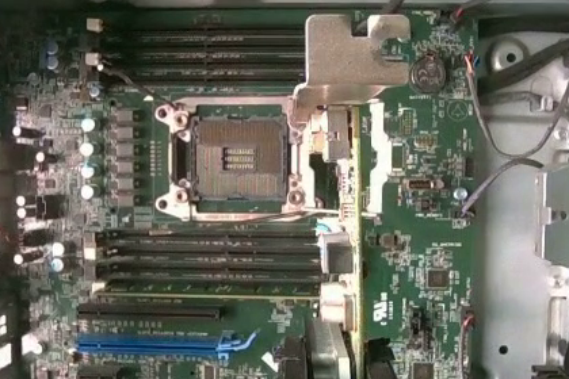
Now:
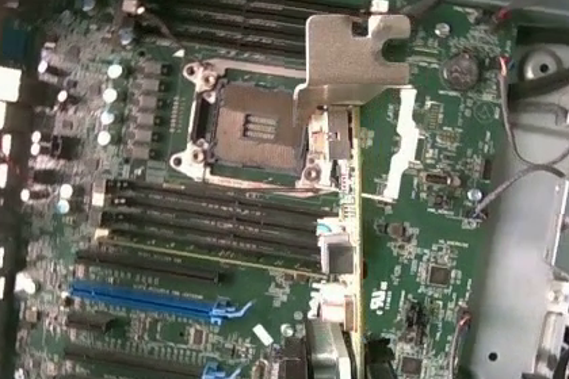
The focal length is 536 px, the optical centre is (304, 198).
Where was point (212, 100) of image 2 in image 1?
[187, 139]
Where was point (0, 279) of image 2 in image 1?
[6, 345]
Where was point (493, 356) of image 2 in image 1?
[504, 349]
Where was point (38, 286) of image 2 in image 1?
[45, 346]
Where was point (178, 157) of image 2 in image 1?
[162, 200]
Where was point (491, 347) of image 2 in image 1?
[499, 340]
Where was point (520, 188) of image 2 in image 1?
[505, 181]
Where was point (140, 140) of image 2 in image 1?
[123, 188]
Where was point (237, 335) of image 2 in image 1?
[247, 365]
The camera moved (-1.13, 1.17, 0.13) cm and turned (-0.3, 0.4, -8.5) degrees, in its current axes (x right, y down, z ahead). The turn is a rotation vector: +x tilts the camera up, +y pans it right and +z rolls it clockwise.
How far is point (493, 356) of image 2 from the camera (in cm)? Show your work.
Same point in image 1: (504, 349)
Lens distortion: small
Corrected for the turn = (504, 349) rotated by (0.3, -0.4, 8.5) degrees = (475, 373)
Parallax in x = 475 - 493 = -18 px
Pixels from centre = 475 - 304 = 171 px
Depth = (focal length * move right - pixels from centre * move ahead) / parallax = (536 * (-1.13) - 171 * 0.13) / (-18) = (-605.68 - 22.23) / (-18) = -627.91 / (-18) = 34.9 cm
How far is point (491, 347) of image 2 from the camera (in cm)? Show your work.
Same point in image 1: (499, 340)
Lens distortion: small
Corrected for the turn = (499, 340) rotated by (0.3, -0.4, 8.5) degrees = (472, 364)
Parallax in x = 472 - 491 = -19 px
Pixels from centre = 472 - 304 = 168 px
Depth = (focal length * move right - pixels from centre * move ahead) / parallax = (536 * (-1.13) - 168 * 0.13) / (-19) = (-605.68 - 21.84) / (-19) = -627.52 / (-19) = 33.0 cm
